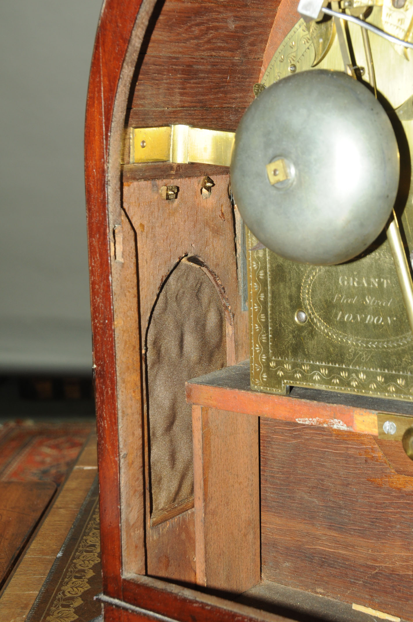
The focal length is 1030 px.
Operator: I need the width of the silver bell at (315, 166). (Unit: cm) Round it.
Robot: 10
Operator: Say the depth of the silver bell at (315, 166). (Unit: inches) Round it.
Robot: 20
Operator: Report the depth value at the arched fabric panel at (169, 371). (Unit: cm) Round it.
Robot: 68
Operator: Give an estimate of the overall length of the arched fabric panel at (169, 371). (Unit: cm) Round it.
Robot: 17
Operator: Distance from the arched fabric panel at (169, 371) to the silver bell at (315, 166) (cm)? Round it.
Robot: 22
